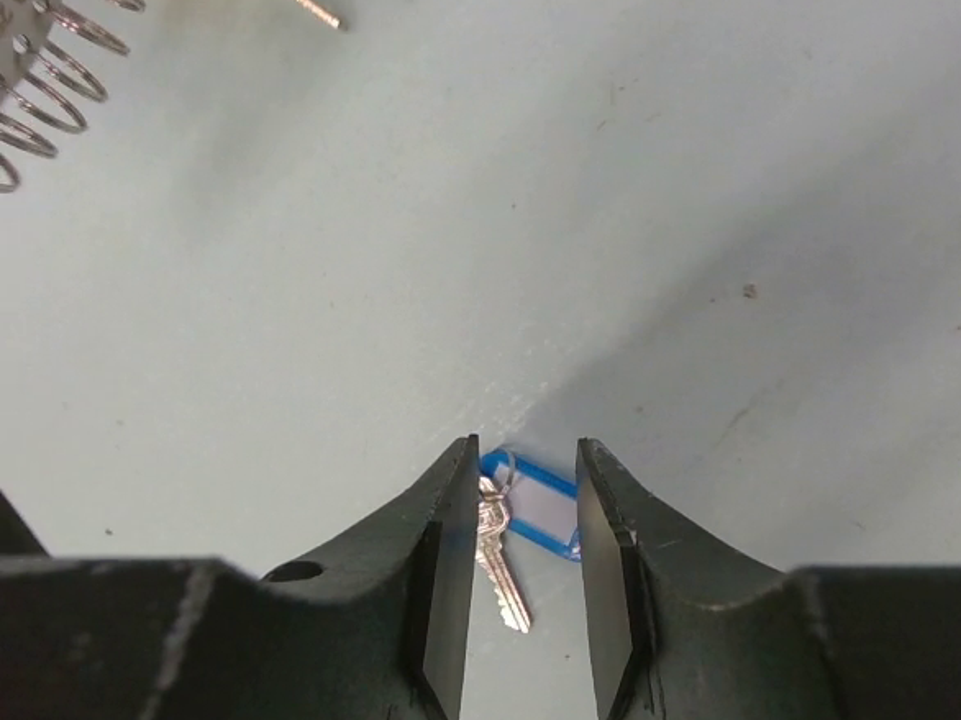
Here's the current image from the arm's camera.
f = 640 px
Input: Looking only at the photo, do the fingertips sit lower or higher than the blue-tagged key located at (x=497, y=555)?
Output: Higher.
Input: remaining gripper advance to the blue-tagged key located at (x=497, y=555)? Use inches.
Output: Approximately 0.2 inches.
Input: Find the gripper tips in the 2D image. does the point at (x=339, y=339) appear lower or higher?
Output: Higher.
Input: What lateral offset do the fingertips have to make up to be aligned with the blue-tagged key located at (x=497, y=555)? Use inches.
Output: 0.4 inches to the left.
